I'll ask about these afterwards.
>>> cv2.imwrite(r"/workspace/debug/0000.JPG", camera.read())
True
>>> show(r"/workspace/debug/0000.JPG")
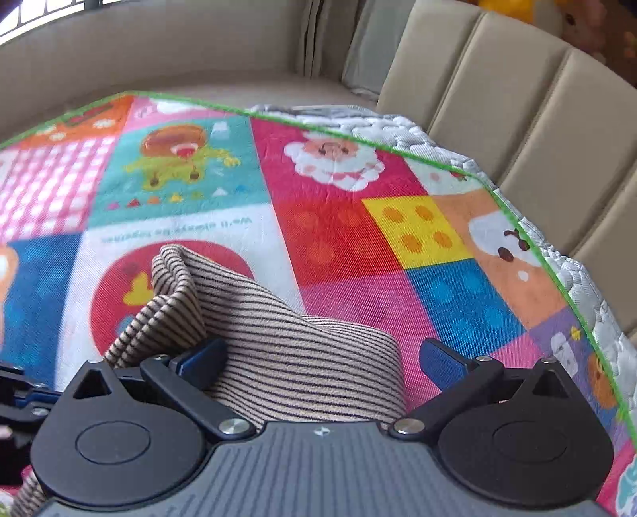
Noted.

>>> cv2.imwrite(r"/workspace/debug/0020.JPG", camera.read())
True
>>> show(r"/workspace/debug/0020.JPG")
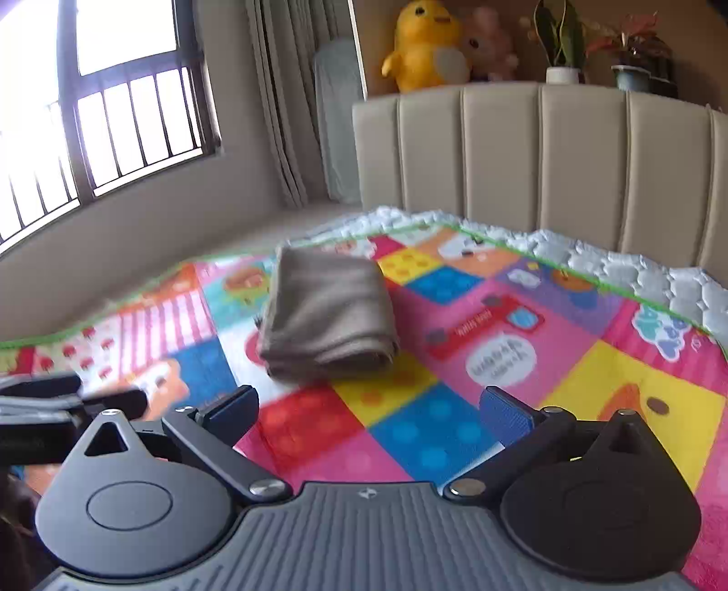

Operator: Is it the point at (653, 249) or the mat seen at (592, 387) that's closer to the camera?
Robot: mat seen at (592, 387)
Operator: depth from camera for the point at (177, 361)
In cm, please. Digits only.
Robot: 44
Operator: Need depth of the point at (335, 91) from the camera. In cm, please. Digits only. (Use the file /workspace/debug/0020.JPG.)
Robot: 134
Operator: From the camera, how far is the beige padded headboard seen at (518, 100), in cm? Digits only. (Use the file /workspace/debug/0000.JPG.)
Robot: 36
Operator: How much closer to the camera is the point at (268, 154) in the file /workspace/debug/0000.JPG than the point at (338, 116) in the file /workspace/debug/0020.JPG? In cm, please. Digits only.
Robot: 107
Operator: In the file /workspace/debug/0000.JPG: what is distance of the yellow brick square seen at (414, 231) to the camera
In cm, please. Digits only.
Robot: 29
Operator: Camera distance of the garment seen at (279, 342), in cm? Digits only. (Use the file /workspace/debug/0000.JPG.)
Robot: 12
